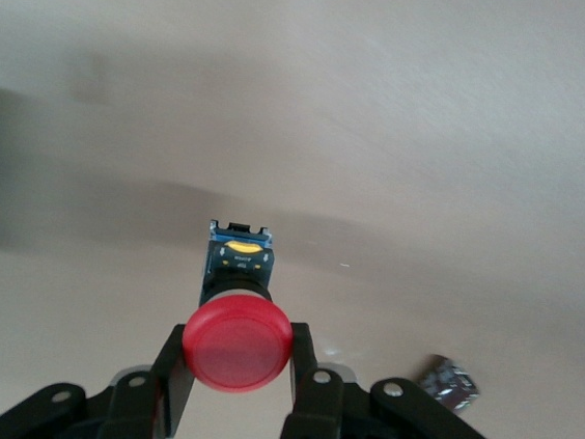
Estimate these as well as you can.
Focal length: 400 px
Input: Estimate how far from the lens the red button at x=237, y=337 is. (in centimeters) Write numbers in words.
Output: fourteen centimetres
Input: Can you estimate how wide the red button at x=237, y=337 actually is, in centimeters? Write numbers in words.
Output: four centimetres
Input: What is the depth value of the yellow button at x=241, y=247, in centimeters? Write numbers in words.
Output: seventeen centimetres
